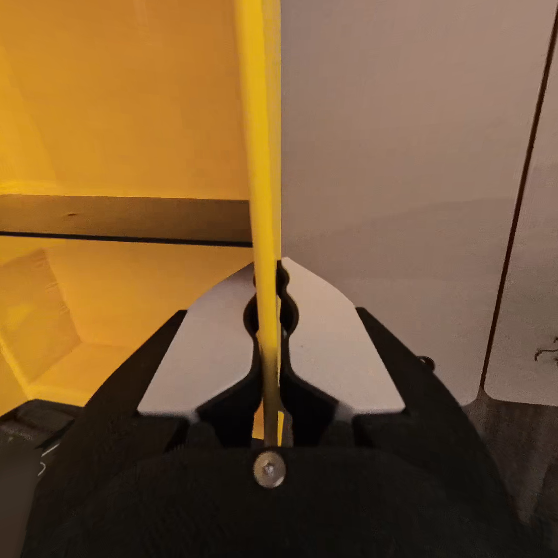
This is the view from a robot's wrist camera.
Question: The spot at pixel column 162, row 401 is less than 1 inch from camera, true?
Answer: no

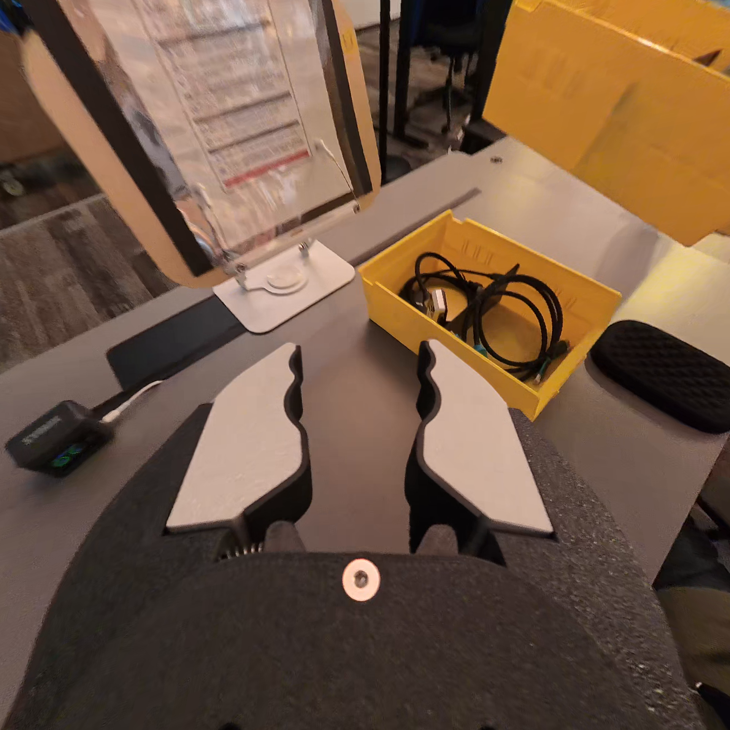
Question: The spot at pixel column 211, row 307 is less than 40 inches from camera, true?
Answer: yes

